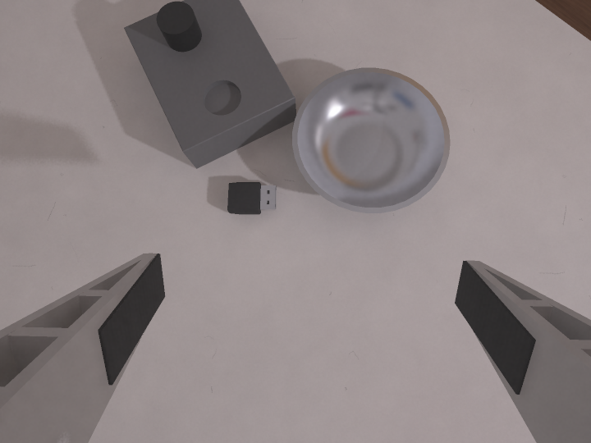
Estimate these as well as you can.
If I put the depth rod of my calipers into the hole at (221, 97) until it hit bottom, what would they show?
0.4cm
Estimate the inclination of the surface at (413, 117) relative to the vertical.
42 deg
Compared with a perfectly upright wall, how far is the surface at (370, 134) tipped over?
90 deg
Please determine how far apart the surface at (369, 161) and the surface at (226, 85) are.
9.3cm
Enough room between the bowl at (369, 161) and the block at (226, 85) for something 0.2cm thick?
yep
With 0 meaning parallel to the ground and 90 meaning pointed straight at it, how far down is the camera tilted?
77 deg
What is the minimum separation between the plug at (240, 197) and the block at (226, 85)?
2.0cm
